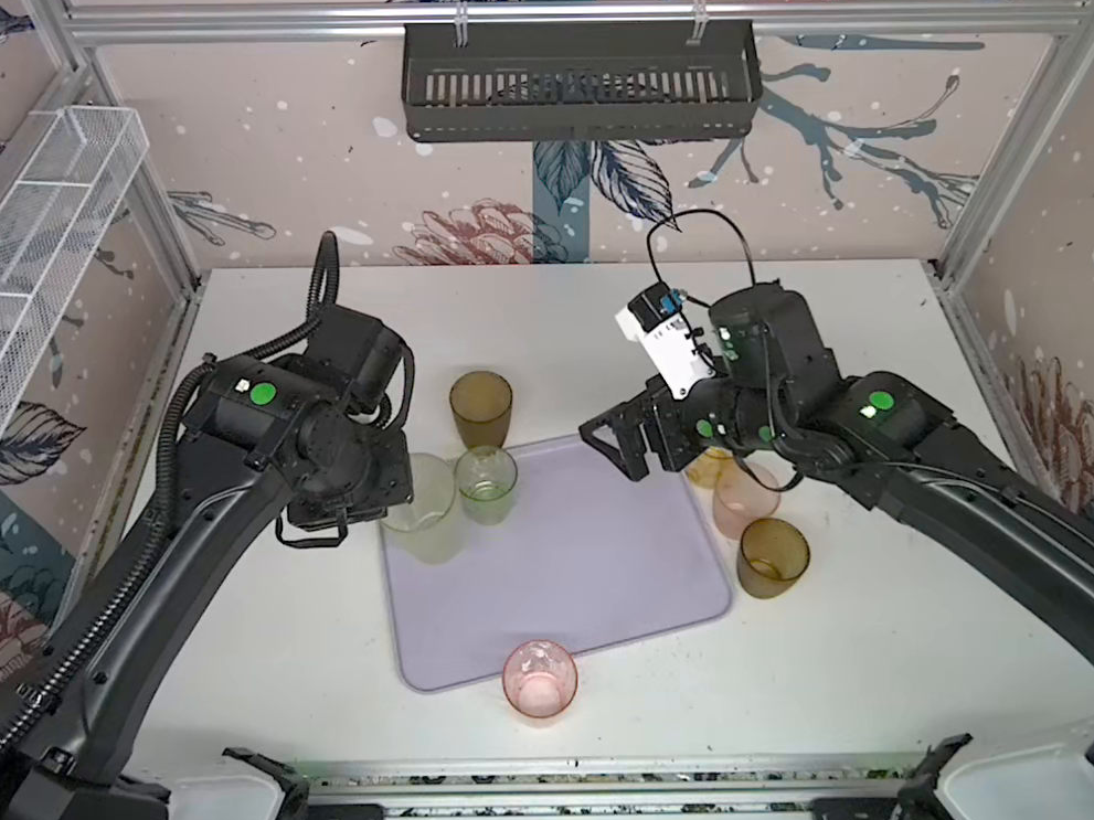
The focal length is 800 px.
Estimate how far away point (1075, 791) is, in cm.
51.3
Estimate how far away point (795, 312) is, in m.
0.56
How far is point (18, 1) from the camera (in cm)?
89.4
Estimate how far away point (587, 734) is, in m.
0.81
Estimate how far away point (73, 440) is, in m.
0.99
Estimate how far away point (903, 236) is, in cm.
121.0
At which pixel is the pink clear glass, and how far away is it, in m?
(540, 682), 0.838 m
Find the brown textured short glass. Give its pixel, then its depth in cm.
(772, 555), 89.9 cm
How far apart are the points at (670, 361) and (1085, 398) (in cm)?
63.3
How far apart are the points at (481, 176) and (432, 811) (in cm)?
78.9
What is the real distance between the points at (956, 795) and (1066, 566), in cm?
28.7
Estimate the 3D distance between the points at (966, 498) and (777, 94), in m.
0.70
